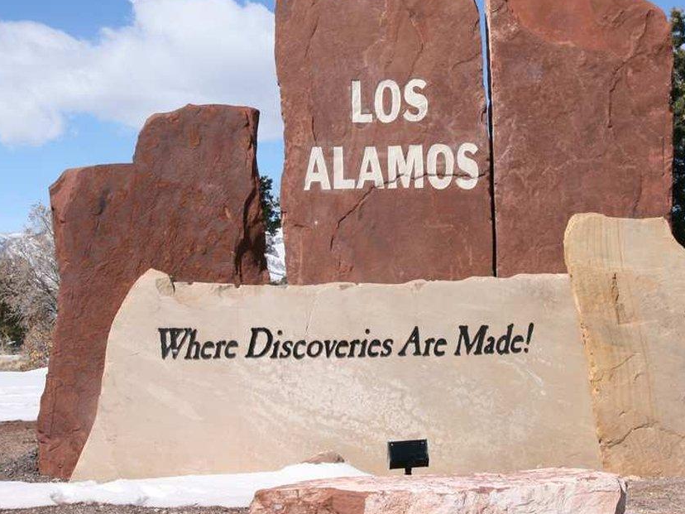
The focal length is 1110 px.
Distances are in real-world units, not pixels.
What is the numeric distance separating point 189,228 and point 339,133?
1422 mm

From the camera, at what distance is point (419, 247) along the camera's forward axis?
8.97 meters

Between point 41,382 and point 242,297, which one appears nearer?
point 242,297

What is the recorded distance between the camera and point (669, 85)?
891 cm

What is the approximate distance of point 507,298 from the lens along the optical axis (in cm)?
844

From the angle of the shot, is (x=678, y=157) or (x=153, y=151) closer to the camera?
(x=153, y=151)

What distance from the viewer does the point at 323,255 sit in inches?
355

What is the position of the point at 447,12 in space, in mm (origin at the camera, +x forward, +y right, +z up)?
(9097, 860, 2010)

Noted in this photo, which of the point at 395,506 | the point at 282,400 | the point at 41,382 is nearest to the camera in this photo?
the point at 395,506

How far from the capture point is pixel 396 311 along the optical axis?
847cm

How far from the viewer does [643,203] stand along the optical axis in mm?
8786

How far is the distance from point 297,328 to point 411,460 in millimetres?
1323

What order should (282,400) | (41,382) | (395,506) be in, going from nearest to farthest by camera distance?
(395,506) < (282,400) < (41,382)

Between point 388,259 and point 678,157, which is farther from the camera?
point 678,157

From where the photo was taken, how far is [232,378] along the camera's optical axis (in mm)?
8441

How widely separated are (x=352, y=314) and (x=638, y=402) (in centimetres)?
221

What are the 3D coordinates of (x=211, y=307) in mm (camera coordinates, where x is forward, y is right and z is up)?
(8551, -989, -380)

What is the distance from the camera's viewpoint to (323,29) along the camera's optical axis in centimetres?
916

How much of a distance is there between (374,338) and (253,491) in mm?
1475

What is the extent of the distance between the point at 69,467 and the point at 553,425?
3769 mm

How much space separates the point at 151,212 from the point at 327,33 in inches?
80.0

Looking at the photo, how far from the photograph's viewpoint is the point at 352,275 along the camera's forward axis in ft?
29.5

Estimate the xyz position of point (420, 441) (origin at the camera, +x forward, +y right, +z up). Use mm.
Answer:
(8146, 572, -1345)
